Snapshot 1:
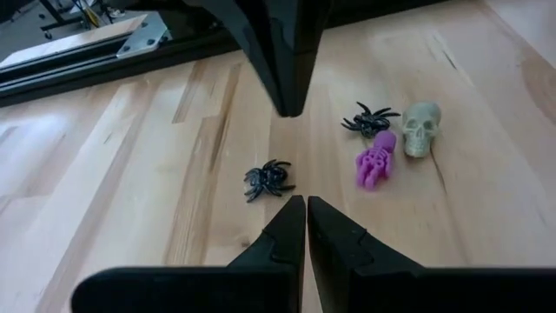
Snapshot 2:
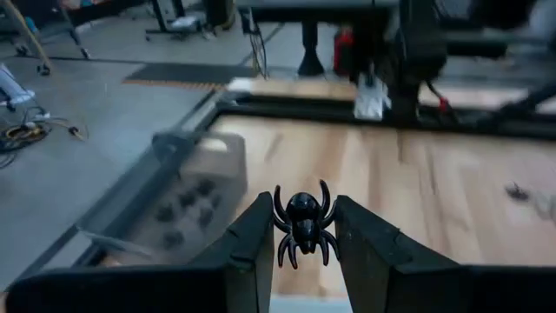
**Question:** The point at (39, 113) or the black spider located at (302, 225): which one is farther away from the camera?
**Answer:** The point at (39, 113).

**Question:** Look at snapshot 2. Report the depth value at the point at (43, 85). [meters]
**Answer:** Around 3.108 m.

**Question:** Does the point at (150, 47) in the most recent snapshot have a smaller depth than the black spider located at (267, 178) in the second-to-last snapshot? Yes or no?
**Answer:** No.

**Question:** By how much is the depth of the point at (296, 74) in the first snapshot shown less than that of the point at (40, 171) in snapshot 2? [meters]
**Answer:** 1.792 m.

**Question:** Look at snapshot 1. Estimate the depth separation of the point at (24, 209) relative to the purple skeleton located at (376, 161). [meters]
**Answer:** Around 0.066 m.

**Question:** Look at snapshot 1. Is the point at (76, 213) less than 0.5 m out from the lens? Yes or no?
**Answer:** Yes.

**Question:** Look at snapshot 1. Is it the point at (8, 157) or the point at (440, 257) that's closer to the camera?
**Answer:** The point at (440, 257).

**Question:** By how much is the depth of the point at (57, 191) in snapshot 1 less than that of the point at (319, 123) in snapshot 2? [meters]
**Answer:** 0.339 m.

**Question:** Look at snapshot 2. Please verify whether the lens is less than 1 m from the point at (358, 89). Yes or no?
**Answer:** Yes.

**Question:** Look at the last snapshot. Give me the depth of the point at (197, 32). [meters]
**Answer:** Around 4.136 m.

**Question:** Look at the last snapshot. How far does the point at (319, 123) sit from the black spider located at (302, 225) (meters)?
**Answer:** Around 0.465 m.

